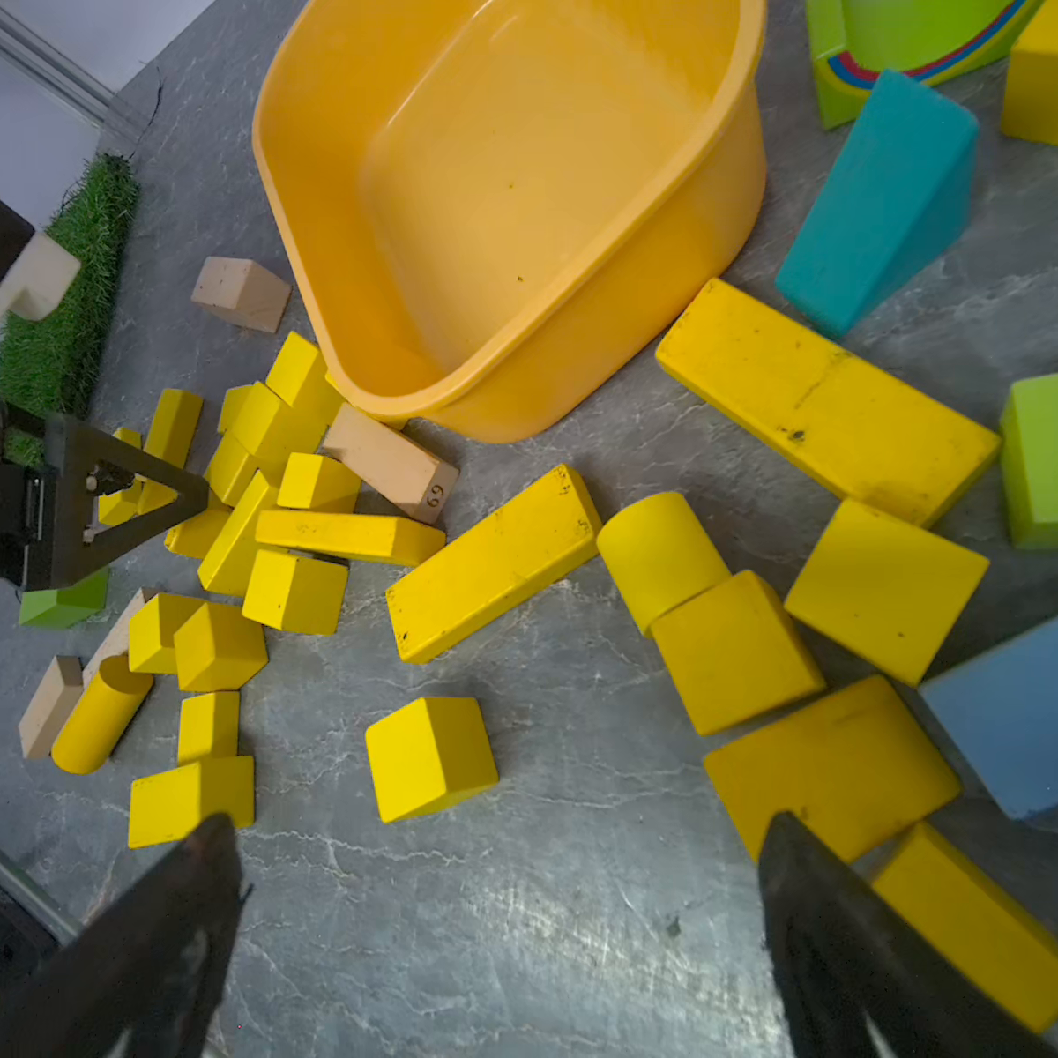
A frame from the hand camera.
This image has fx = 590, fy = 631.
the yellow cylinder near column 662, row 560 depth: 16 cm
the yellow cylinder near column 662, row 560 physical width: 3 cm
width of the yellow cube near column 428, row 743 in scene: 4 cm
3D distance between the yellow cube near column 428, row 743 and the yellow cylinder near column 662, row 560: 9 cm
